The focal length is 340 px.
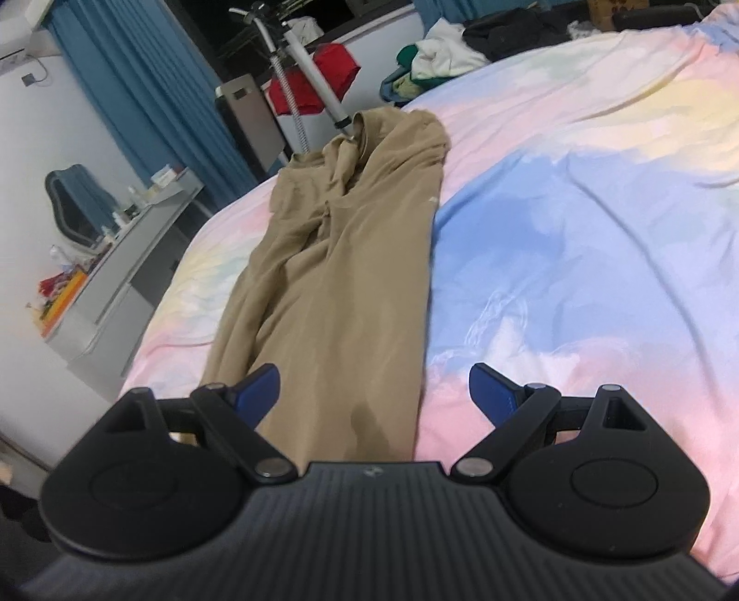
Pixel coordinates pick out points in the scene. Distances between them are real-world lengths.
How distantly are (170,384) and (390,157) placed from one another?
0.393m

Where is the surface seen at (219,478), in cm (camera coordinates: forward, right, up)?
(5.2, -3.0, -3.5)

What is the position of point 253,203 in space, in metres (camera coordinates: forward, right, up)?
(0.629, -0.244, 0.170)

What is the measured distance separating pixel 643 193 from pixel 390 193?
26.1cm

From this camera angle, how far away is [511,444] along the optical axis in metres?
0.064

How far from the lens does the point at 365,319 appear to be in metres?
0.261

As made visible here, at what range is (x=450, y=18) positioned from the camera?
1.260 meters

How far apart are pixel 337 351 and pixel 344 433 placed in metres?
0.067

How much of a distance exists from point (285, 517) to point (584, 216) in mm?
272

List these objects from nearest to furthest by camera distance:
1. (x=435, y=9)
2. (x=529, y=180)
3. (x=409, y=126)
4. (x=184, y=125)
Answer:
(x=529, y=180) < (x=409, y=126) < (x=435, y=9) < (x=184, y=125)

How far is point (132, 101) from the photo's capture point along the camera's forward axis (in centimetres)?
173.6

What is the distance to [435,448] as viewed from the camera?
17.4 centimetres

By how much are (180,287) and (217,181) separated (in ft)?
6.672

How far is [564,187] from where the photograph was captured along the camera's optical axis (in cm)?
26.0

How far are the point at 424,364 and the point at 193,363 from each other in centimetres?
28.7

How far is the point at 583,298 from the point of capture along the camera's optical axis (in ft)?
0.608

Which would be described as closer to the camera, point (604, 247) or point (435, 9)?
point (604, 247)

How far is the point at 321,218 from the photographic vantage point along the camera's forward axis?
0.413 metres

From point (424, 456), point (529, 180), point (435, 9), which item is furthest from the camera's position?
point (435, 9)

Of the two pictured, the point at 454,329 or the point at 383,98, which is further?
the point at 383,98

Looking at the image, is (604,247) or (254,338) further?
(254,338)

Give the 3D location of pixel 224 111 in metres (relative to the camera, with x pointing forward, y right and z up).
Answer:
(0.992, -0.536, 0.622)

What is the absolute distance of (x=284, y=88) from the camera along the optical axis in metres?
1.149
